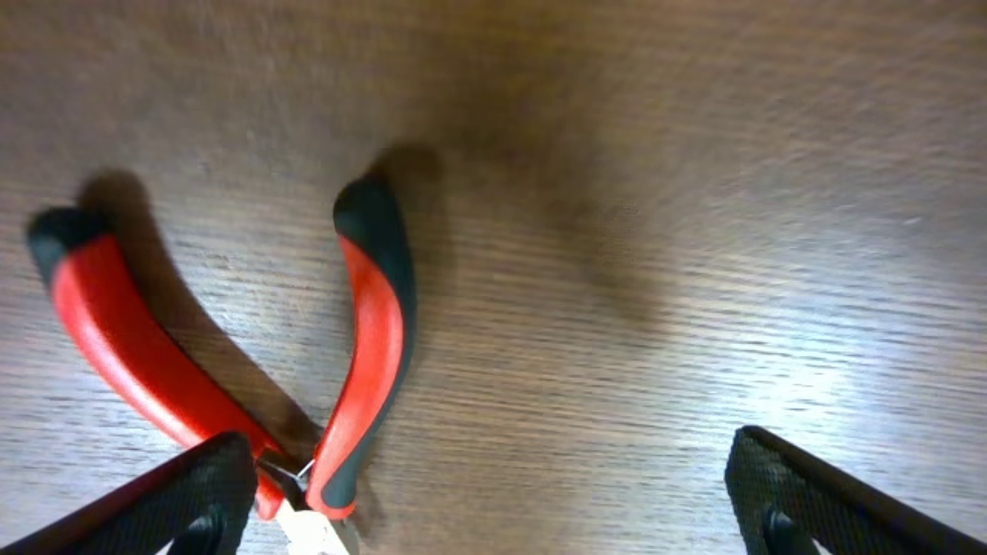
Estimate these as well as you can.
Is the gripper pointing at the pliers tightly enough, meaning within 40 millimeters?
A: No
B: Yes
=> A
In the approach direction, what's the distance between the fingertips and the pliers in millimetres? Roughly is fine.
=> 15 millimeters
